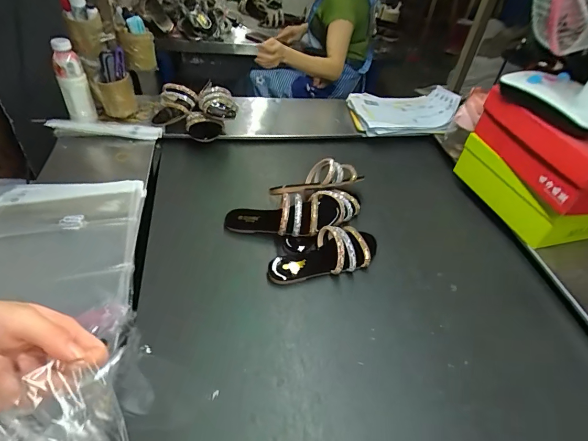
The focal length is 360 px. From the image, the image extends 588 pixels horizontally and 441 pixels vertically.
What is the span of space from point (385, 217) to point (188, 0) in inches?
55.27

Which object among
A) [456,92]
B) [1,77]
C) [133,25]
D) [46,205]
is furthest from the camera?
[1,77]

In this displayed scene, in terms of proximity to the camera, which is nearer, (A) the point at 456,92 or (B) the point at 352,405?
(B) the point at 352,405

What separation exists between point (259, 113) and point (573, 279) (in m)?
0.993

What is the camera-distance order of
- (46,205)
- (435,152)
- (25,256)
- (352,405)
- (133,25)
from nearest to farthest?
(352,405)
(25,256)
(46,205)
(133,25)
(435,152)

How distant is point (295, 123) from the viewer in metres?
1.257

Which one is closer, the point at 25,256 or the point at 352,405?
the point at 352,405

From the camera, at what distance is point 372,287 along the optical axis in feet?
2.353

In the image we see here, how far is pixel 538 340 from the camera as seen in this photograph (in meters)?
0.641

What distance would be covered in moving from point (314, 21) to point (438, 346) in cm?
137.2

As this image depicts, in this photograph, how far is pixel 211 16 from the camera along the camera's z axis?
1632mm

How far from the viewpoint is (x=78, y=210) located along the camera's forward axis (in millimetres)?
741

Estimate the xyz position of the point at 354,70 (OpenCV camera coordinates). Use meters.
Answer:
(0.247, -0.616, 1.497)

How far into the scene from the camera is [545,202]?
2.426 ft

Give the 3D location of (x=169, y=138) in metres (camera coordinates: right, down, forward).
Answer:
(-0.346, -0.228, 1.011)

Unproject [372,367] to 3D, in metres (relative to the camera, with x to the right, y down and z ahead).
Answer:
(0.130, 0.243, 0.598)

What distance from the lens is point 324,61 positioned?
131.0 cm

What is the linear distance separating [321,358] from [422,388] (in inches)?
6.50

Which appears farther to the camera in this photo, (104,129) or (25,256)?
(104,129)

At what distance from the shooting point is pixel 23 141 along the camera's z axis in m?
1.655

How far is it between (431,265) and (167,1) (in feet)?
5.253

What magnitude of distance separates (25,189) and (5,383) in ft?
2.088

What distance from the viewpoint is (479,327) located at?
0.655 meters
